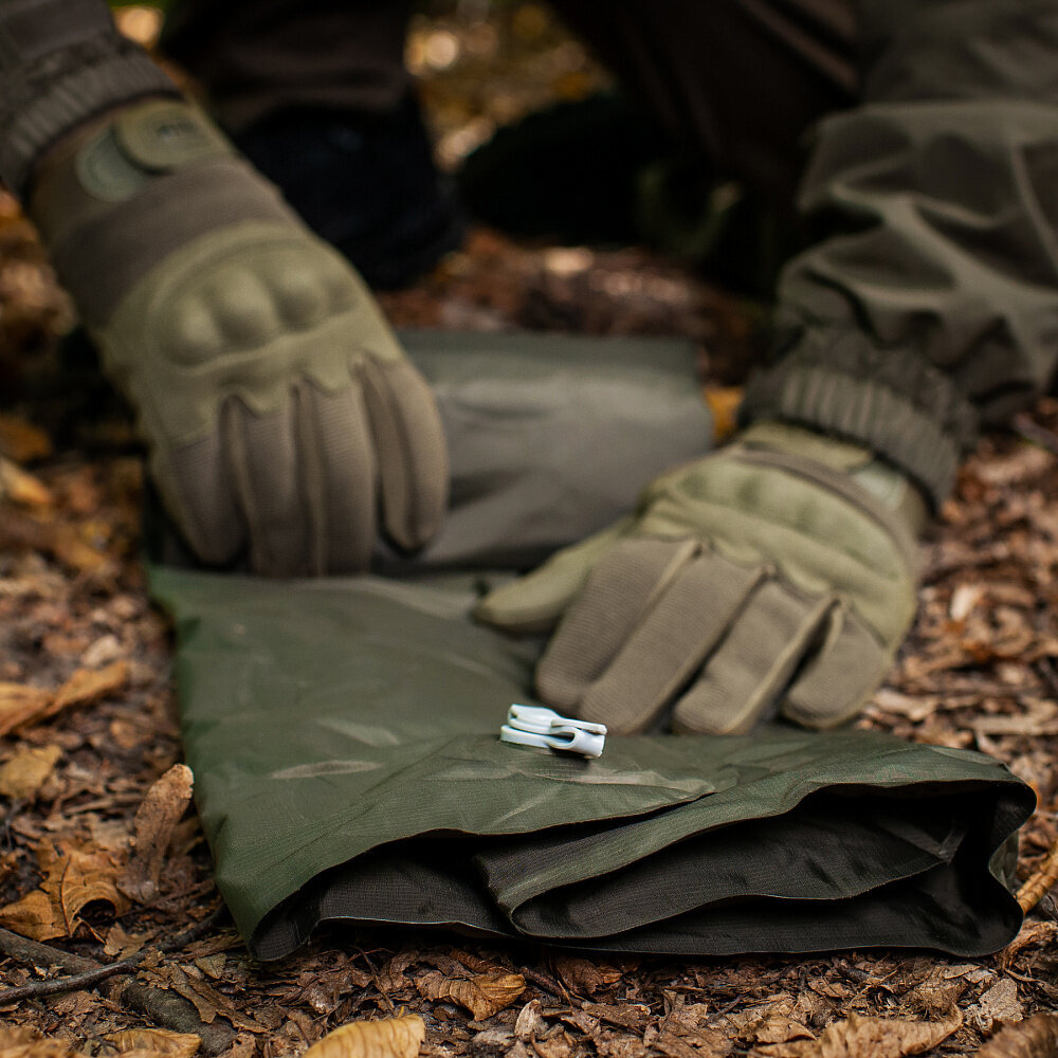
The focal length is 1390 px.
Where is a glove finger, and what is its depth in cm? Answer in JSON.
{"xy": [406, 450], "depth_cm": 68.0}
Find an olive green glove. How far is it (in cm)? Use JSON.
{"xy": [240, 349], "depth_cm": 65.1}
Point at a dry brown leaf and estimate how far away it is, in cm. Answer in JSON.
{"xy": [156, 832], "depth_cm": 53.4}
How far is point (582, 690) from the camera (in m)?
0.594
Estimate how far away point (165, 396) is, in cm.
65.4
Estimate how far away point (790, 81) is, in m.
0.849
